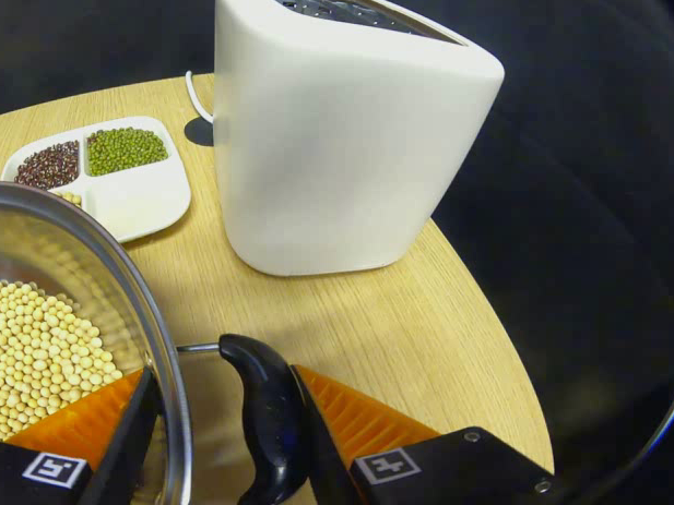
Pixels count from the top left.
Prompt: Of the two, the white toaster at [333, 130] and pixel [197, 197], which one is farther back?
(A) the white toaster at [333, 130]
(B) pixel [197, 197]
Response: (B)

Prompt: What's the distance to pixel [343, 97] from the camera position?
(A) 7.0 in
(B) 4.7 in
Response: (B)

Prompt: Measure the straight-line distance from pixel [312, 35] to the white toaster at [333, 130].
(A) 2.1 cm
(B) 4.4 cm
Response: (B)

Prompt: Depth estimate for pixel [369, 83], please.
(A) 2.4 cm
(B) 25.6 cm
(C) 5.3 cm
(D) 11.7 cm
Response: (D)

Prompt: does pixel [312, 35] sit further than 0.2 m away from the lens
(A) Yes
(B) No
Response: (B)

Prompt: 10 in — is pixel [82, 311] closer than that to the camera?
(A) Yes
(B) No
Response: (A)

